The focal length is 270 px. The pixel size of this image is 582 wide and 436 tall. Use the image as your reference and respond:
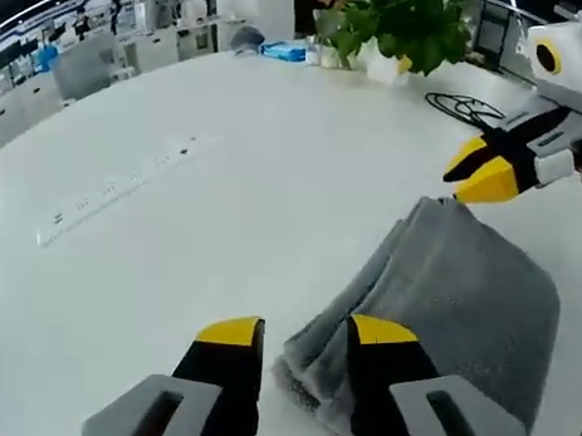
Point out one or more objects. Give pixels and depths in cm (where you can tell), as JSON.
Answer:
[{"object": "white table", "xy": [175, 256], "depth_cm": 22.1}, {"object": "coiled black cable", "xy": [470, 108]}, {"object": "white power strip", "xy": [112, 190], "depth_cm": 28.3}, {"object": "potted plant", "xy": [401, 18], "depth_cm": 41.2}]

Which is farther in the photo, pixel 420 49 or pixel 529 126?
pixel 420 49

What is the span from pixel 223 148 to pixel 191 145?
0.168 feet

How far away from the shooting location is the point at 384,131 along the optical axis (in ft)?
1.270

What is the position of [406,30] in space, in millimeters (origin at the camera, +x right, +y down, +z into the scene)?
(239, -398, 424)

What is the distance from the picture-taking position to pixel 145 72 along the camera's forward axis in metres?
1.919

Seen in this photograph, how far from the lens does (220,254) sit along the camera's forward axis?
0.225 meters

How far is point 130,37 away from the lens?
1863 millimetres

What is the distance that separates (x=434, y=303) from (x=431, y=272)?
2.4 cm

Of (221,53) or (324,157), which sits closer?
(324,157)

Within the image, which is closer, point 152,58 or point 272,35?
point 152,58

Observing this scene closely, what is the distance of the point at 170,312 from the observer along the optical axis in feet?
0.604

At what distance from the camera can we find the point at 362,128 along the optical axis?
15.36 inches

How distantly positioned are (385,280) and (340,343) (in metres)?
0.054

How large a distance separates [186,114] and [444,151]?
43.9cm

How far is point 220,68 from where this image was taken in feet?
2.109

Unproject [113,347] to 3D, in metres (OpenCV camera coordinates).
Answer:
(-0.141, 0.103, 0.156)

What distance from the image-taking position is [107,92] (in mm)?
583
